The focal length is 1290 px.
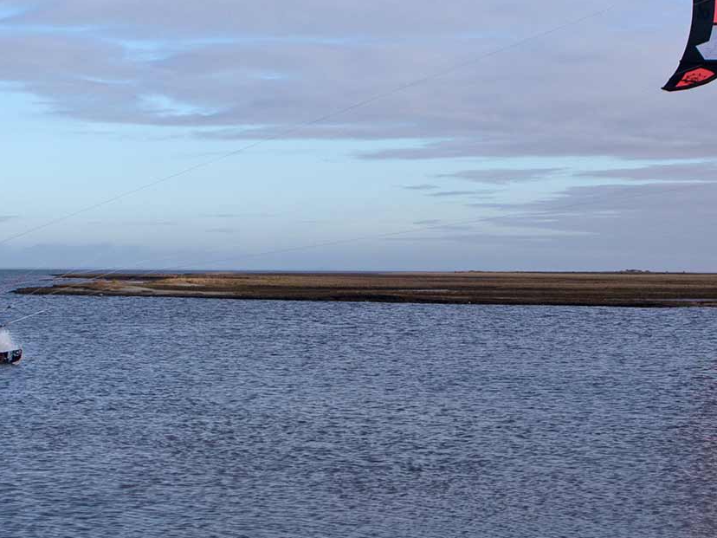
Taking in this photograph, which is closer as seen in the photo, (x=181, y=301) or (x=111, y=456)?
(x=111, y=456)

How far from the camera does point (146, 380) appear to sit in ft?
79.7

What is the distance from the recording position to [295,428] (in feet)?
56.0

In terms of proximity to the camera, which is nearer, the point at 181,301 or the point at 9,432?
the point at 9,432

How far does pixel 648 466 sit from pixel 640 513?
271 cm

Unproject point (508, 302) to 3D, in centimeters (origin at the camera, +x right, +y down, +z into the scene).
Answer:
(720, 160, 6222)

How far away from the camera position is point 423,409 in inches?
762

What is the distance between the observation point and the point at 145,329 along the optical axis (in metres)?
43.4

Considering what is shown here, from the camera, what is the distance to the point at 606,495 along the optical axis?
482 inches

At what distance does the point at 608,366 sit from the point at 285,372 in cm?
715

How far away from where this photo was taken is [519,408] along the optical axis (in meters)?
19.6

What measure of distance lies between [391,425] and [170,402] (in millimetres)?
4482

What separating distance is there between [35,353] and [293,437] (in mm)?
18390

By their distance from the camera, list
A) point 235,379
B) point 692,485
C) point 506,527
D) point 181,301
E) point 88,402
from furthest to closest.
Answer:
point 181,301 → point 235,379 → point 88,402 → point 692,485 → point 506,527

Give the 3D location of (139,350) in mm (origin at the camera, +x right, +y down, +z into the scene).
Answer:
(-5618, 2077, 33326)

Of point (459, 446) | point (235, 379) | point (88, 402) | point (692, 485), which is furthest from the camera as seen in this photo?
point (235, 379)

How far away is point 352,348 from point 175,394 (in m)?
11.8

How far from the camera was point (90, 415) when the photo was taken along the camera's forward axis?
18666mm

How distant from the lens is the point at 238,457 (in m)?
14.4

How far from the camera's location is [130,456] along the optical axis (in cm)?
1452

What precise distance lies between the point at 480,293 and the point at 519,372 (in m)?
45.7

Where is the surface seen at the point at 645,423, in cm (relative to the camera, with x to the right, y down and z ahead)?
(394, 210, 1792)

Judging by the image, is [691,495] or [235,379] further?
[235,379]
